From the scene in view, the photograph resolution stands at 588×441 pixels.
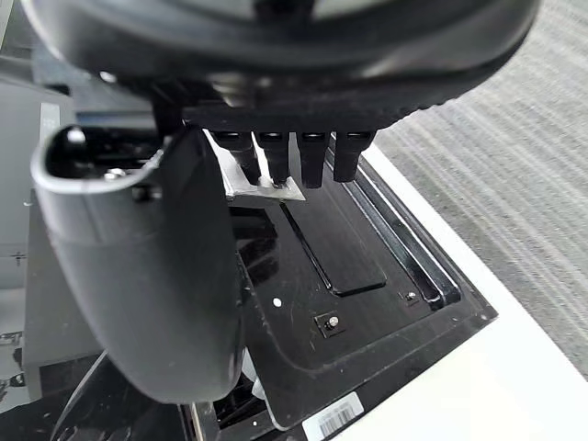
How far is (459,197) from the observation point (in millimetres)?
613

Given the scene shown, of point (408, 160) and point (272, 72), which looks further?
point (408, 160)

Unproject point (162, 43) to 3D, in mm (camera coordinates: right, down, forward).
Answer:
(-19, -25, 38)

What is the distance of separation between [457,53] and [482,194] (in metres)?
0.65

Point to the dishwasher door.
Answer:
[340,261]

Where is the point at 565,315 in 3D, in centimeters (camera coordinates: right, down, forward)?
(46.6, 15.8, 47.0)

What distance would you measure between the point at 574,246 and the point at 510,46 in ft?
2.00

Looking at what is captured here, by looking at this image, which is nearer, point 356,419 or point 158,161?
point 158,161

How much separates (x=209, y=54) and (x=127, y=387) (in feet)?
0.61

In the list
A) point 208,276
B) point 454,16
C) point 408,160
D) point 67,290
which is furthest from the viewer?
point 408,160

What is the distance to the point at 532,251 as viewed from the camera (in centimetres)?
50.9

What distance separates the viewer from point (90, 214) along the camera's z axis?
42 mm

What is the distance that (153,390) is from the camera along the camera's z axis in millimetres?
77

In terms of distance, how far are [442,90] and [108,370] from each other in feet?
0.67

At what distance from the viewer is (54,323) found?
172 mm

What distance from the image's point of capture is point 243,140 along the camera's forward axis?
0.12 metres

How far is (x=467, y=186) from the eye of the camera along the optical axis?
0.60 meters

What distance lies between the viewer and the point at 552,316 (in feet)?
1.58
